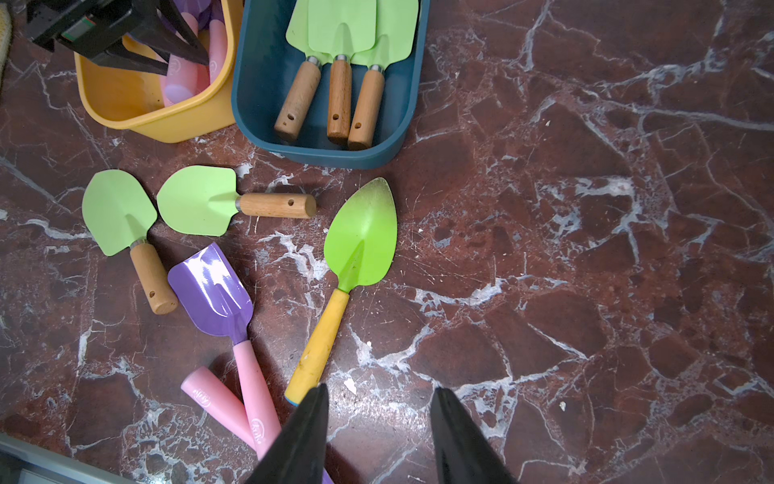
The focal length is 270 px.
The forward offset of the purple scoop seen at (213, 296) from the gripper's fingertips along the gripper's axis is 6.7 in.
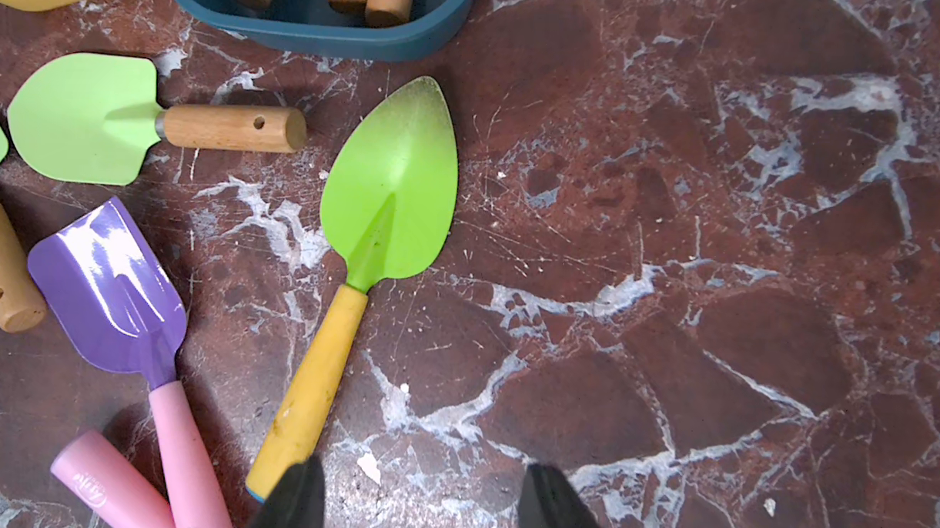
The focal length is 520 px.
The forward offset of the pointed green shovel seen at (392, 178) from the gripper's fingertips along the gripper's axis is 7.8 in.
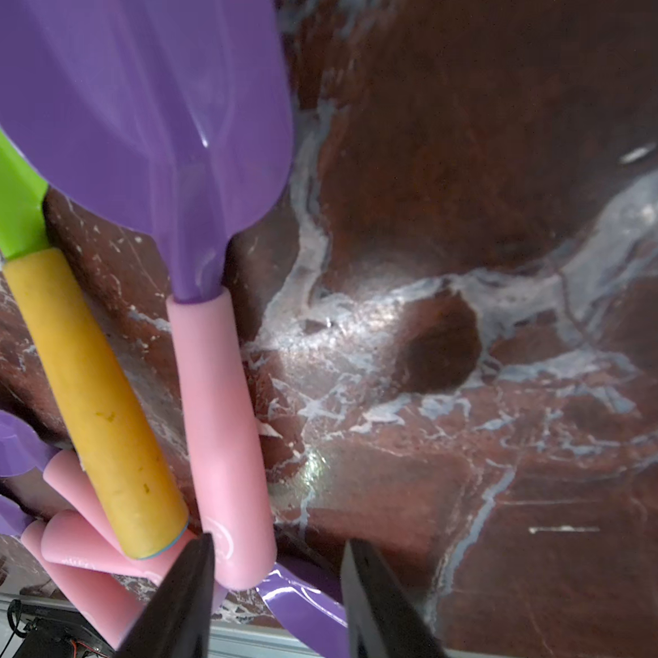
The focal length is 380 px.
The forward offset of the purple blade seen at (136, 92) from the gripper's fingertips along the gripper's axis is 1.0 in.
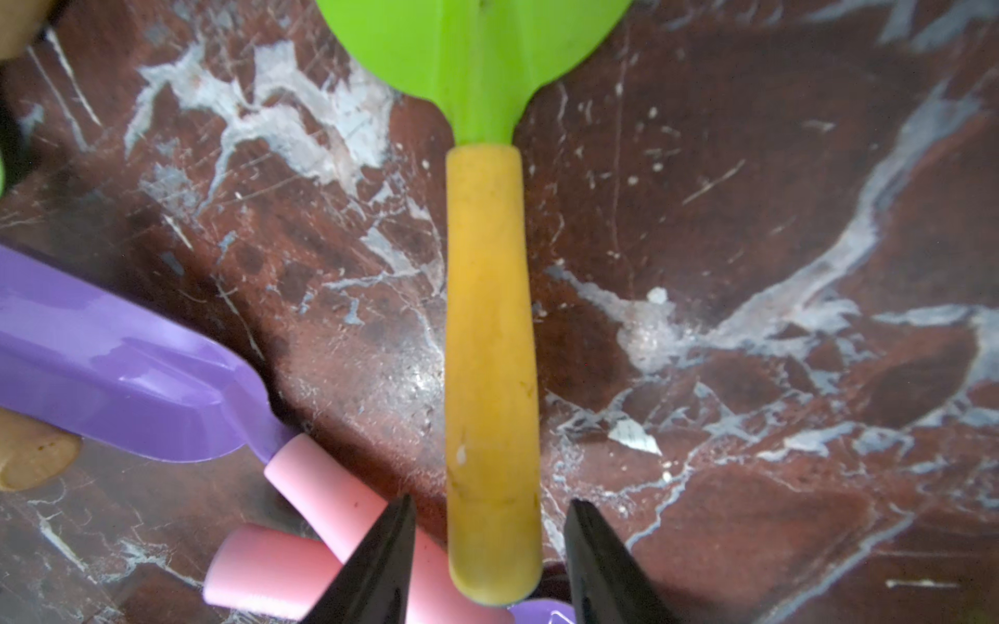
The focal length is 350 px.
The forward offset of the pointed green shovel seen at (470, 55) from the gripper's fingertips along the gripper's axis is 1.1 in.
